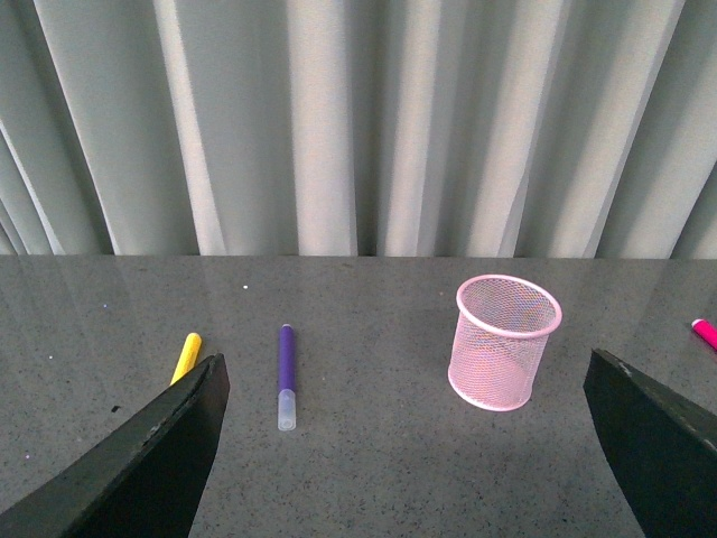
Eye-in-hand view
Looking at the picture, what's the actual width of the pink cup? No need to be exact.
Roughly 3 inches.

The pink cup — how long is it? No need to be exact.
Roughly 5 inches.

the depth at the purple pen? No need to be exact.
Roughly 17 inches.

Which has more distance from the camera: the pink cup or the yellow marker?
The yellow marker.

